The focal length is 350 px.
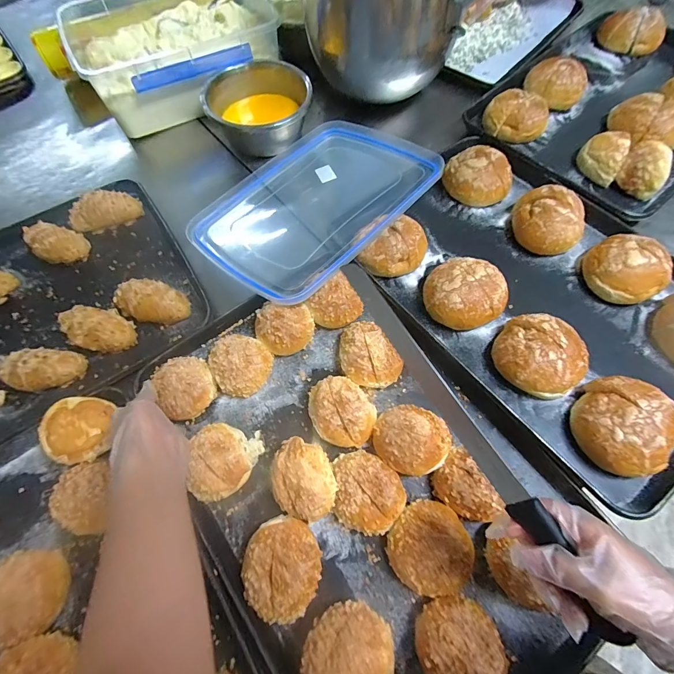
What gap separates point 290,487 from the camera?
1.377 ft

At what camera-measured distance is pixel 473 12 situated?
84.4cm

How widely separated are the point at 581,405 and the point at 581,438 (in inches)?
1.69

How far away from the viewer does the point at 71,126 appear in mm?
828

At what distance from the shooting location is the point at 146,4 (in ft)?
2.634

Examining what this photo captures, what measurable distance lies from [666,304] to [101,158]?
3.585ft

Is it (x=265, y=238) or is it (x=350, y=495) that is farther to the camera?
(x=265, y=238)

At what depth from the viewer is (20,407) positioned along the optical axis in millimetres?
541

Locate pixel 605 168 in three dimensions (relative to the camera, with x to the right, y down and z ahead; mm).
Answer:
(481, -302, 632)

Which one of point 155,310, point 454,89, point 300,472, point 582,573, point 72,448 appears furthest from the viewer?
point 454,89

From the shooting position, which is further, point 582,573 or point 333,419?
point 333,419

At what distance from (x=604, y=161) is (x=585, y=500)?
1.879 feet

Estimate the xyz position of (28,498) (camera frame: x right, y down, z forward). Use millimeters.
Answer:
(-422, 222, 483)

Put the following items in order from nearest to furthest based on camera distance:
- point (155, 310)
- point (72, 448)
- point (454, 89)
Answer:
point (72, 448) → point (155, 310) → point (454, 89)

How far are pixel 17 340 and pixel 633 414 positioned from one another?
91.3 centimetres

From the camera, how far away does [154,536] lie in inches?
10.90

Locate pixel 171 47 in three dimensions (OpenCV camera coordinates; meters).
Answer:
(-0.339, -0.591, 0.720)

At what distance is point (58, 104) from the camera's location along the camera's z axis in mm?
858

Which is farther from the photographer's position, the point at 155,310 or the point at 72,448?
the point at 155,310

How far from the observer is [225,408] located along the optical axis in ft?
1.713

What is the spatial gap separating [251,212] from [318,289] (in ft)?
0.816

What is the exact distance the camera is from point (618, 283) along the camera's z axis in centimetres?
53.0

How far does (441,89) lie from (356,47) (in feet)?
0.858
